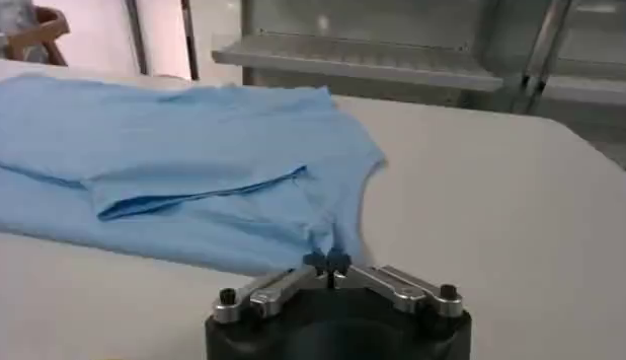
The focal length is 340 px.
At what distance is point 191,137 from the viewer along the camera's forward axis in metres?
0.38

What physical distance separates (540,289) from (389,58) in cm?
95.2

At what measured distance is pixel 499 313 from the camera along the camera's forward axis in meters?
0.20

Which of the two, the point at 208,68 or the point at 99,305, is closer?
the point at 99,305

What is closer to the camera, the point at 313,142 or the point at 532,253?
the point at 532,253

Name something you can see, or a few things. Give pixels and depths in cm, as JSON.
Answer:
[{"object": "T-shirt", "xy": [183, 158], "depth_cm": 33.1}]

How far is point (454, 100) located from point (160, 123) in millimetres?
1240

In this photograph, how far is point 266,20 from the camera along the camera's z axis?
1386mm

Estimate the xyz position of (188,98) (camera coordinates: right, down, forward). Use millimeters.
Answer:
(-175, -114, 477)

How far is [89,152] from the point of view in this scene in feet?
1.10

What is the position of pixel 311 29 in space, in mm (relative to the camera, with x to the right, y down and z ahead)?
(-5, -601, 1361)

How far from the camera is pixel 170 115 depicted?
17.01 inches

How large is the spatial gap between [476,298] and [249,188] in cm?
19.8

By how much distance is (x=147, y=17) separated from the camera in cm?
171.5

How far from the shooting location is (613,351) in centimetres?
18.3

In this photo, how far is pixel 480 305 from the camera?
0.20 meters

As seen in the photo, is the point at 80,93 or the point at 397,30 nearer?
the point at 80,93

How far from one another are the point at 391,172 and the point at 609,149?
147.2 cm
